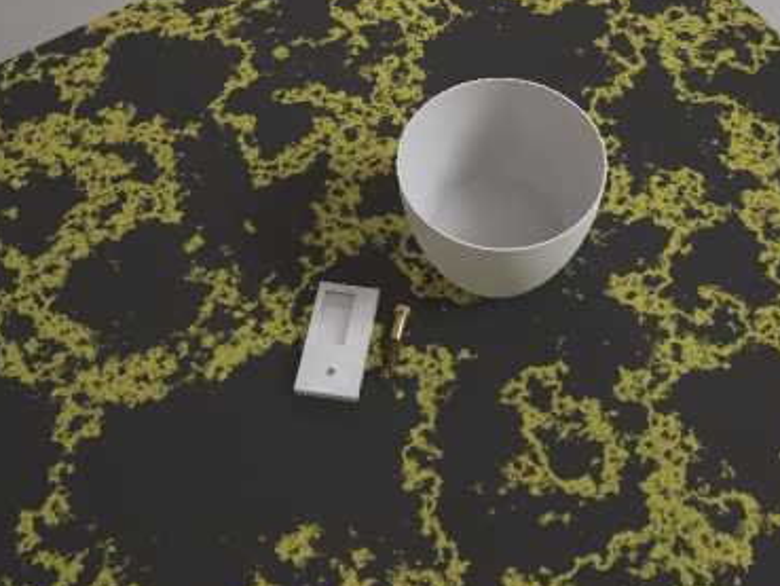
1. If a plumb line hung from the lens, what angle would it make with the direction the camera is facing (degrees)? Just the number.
28
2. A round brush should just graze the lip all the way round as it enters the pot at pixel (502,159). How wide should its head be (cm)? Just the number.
13
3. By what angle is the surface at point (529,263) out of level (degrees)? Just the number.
86
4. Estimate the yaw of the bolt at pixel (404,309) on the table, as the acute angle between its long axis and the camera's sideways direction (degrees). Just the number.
76
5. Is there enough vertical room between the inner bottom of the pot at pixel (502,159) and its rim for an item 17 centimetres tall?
No
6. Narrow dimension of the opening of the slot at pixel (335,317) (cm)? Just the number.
2
